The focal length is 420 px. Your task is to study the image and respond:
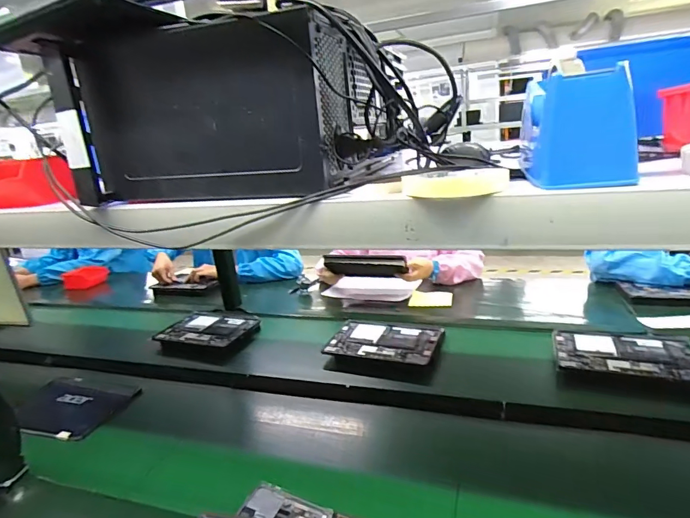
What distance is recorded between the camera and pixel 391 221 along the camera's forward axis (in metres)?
0.386

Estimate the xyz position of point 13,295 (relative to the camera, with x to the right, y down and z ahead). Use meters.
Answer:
(-0.869, 0.093, 1.120)

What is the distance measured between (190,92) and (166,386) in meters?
0.751

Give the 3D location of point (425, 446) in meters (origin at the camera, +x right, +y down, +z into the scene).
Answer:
(0.137, 0.315, 0.719)

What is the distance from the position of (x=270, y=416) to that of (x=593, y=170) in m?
0.714

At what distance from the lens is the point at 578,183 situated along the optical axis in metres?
0.341

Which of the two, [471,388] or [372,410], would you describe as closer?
[372,410]

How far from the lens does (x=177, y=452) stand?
0.767m

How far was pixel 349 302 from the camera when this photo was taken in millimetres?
1446

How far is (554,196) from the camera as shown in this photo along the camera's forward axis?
34.6 cm

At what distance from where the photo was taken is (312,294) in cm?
144.8

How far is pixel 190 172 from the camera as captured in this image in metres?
0.453

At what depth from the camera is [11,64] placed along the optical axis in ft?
5.093

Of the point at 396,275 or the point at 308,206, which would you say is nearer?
the point at 308,206

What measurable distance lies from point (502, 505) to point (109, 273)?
186.2cm

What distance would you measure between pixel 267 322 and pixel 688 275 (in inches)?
45.70

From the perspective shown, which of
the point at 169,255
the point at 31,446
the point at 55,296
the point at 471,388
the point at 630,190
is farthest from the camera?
the point at 55,296

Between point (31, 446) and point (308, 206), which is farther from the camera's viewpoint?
point (31, 446)

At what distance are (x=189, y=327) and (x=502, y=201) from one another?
1.053 m

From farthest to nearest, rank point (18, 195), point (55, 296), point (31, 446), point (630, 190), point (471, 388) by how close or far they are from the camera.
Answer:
point (55, 296)
point (471, 388)
point (31, 446)
point (18, 195)
point (630, 190)

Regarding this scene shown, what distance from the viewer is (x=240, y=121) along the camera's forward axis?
42.0cm

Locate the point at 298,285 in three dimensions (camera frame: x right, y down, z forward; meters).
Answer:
(-0.161, 0.088, 1.453)

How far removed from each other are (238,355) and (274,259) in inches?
22.23
